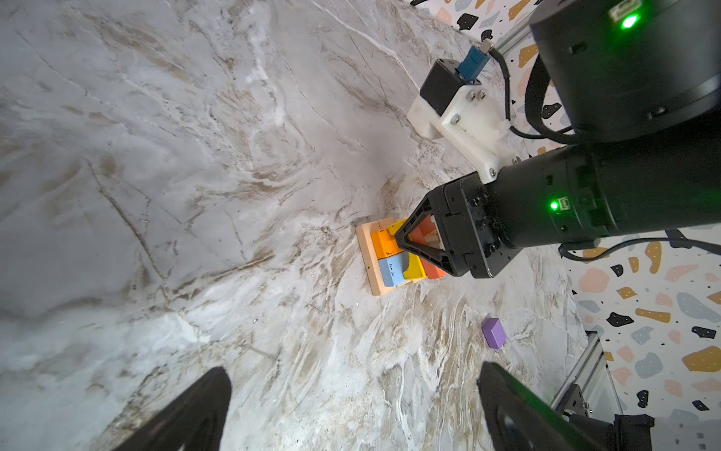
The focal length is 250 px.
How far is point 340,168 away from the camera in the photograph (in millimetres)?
298

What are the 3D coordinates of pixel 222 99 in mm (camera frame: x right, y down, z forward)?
(-127, -120, 238)

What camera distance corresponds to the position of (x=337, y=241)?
0.275 m

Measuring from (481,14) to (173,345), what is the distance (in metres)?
0.794

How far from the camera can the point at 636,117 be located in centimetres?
10.3

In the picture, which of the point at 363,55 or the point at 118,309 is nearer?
the point at 118,309

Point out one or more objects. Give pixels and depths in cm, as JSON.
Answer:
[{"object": "purple cube", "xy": [493, 333], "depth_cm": 36.9}]

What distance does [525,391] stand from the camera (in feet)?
0.253

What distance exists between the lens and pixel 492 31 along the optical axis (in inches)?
24.90

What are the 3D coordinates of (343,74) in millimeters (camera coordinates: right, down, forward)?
(-20, -198, 333)

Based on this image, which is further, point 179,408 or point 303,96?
point 303,96

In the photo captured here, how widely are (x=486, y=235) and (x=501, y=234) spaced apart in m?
0.015

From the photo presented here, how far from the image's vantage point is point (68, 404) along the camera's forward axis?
0.490 feet

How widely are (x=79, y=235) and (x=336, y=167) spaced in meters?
0.216

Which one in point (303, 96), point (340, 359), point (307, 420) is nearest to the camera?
point (307, 420)

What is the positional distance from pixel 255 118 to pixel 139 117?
0.296ft

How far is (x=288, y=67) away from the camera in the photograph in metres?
0.287

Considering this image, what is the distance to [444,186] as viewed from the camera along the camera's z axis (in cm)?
18.3
